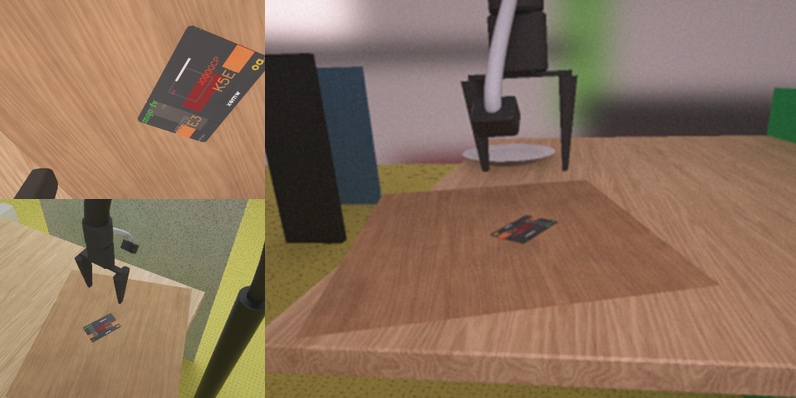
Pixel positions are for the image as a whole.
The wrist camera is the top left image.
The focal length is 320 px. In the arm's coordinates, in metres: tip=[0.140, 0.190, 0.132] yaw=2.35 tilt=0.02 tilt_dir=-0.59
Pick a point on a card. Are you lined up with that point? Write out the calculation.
Card: at (202, 84)
Where the gripper would land: (184, 40)
Error right in the image ≈ 0.012 m
Error up in the image ≈ -0.032 m
Image right, in the arm's axes = (cos(yaw), sin(yaw)) = (cos(2.35), sin(2.35)) = (-0.703, 0.711)
Image up, in the arm's axes = (-sin(yaw), cos(yaw)) = (-0.711, -0.703)
Move = error right × image right + error up × image up = 0.012 × (-0.703, 0.711) + (-0.032) × (-0.711, -0.703) = (0.014, 0.031) m
Goal = tip + move = (0.140, 0.190) + (0.014, 0.031) = (0.154, 0.221) m
Distance to move = √(0.014² + 0.031²) = 0.034 m
Lined up (within 0.02 m)? 0.034 ≥ 0.02, so no
